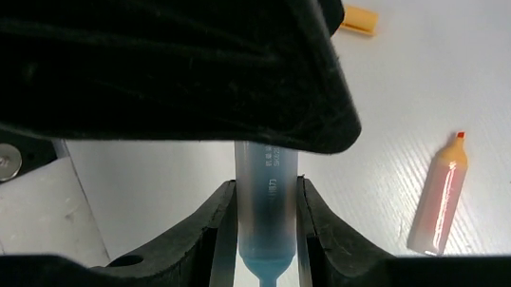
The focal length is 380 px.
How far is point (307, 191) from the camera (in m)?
0.127
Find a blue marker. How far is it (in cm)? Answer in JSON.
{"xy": [267, 169], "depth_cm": 13.7}
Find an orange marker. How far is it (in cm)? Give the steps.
Position in the image: (434, 218)
Endpoints: (425, 187), (457, 197)
Span in the image = √((457 − 425)² + (197 − 187)²) = 34 px
Real span ≈ 2.5 cm
Depth = focal length × real span / span in the image = 380 × 2.5 / 34 = 27.9 cm
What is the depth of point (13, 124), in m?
0.068
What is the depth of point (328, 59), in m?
0.079
